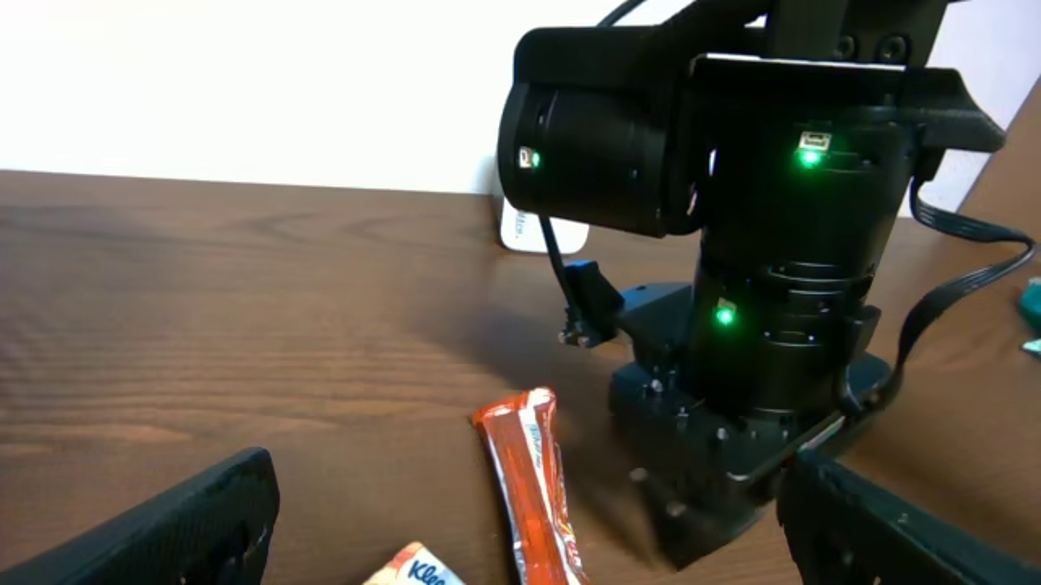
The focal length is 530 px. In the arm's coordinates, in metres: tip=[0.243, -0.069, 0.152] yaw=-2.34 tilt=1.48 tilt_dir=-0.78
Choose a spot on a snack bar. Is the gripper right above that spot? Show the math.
Snack bar: at (535, 478)
Going straight down, the gripper lands: below the image
Gap right in the image: about 0.035 m
Gap up in the image: about 0.122 m
Image right, in the arm's axes = (cos(yaw), sin(yaw)) = (cos(-2.34), sin(-2.34)) = (-0.696, -0.718)
Image up, in the arm's axes = (-sin(yaw), cos(yaw)) = (0.718, -0.696)
Move = gap right * image right + gap up * image up = 0.035 * (-0.696, -0.718) + 0.122 * (0.718, -0.696) = (0.063, -0.110) m
Target = tip + move = (0.243, -0.069) + (0.063, -0.110) = (0.306, -0.179) m
Distance to move = sqrt(0.063^2 + (-0.110)^2) = 0.127 m
Lined up (within 0.02 m)? 0.127 >= 0.02, so no
